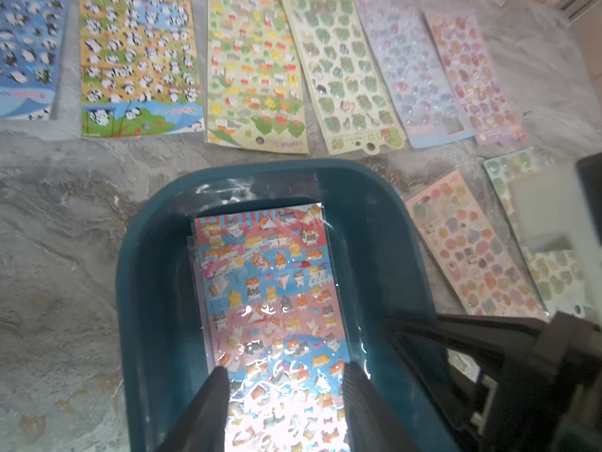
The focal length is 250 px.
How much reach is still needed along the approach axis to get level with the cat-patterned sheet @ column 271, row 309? 2.9 in
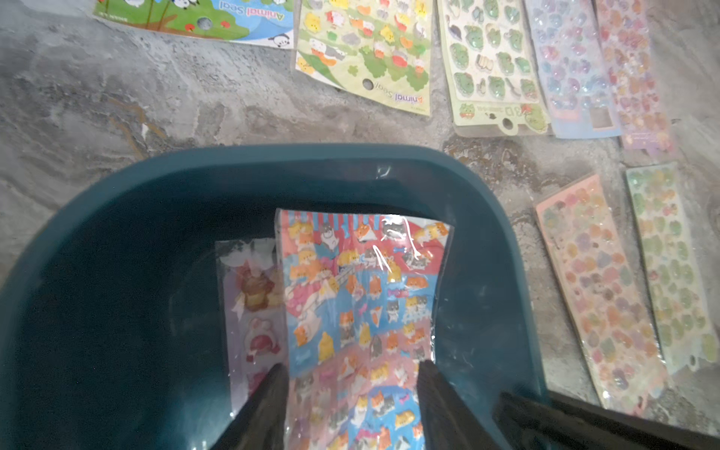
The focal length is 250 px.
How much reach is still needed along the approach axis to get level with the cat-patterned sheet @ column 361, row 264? 1.6 in
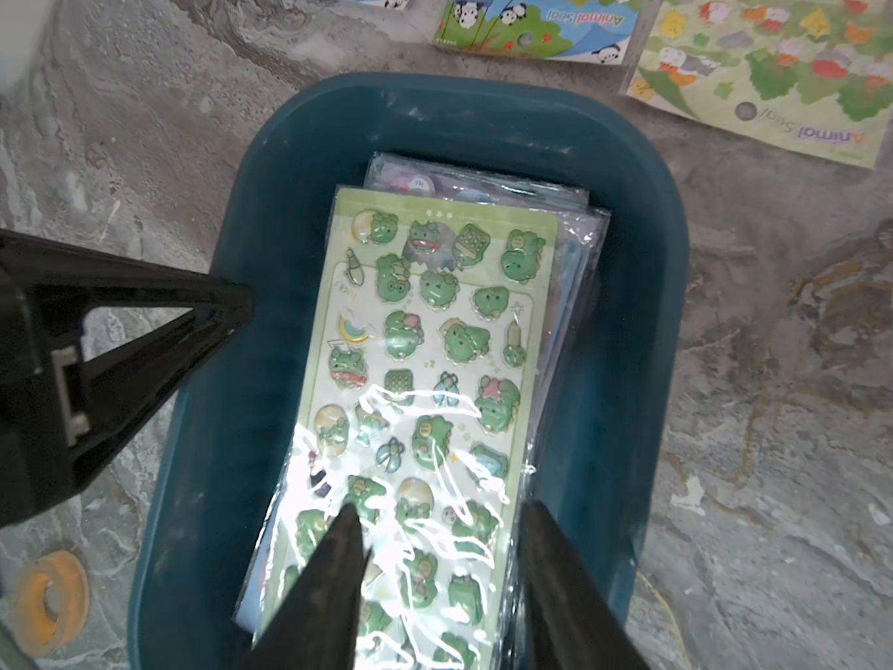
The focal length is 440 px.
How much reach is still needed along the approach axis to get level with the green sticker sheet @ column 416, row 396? 3.0 in
